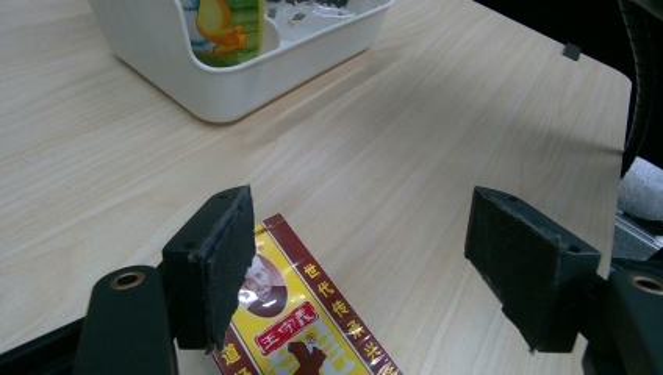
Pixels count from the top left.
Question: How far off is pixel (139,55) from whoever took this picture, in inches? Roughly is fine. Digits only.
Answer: 9

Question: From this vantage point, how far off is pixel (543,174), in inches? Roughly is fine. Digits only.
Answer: 11

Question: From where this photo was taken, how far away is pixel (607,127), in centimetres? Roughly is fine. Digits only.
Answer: 36

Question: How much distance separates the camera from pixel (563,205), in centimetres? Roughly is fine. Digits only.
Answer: 27

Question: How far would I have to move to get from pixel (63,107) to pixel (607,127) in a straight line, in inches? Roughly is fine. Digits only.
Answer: 19

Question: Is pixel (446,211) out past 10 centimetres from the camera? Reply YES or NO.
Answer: YES

